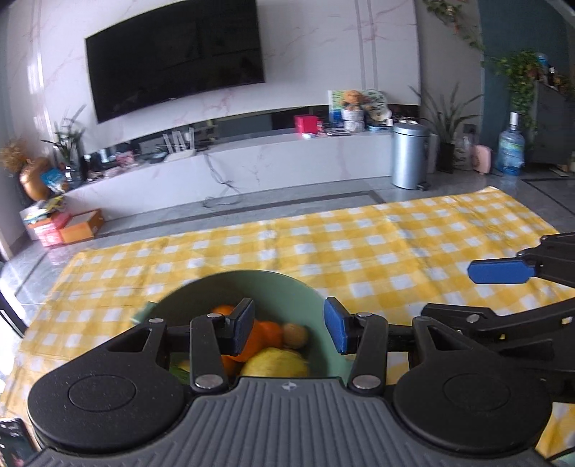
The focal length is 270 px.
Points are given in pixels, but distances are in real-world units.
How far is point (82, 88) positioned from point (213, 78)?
104.3 cm

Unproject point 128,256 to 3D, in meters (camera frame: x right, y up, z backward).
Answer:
(-0.328, -0.033, -0.477)

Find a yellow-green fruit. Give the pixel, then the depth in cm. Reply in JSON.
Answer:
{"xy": [277, 363], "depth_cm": 20.9}

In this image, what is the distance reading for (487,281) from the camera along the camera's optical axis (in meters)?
0.143

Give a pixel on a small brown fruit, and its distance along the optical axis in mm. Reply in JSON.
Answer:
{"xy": [295, 335], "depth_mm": 261}

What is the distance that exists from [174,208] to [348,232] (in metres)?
1.443

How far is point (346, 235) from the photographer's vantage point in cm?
47.3

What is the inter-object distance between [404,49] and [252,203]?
1.619m

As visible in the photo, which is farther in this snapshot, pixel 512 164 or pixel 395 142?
pixel 512 164

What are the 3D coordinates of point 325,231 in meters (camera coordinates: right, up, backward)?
(0.067, 0.015, -0.487)

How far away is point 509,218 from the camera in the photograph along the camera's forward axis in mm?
462

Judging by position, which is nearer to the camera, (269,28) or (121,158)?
(269,28)

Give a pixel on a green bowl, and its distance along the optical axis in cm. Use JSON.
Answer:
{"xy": [273, 284], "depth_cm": 28.2}

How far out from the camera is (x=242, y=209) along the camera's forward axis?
1.520 m

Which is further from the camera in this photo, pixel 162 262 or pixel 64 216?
pixel 64 216

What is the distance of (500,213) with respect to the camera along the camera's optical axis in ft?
1.594

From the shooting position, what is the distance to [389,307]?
32.3 cm

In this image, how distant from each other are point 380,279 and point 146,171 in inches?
63.68

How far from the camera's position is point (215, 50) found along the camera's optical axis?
4.291 ft

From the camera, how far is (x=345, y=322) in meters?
0.108

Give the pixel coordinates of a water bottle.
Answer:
(510, 151)
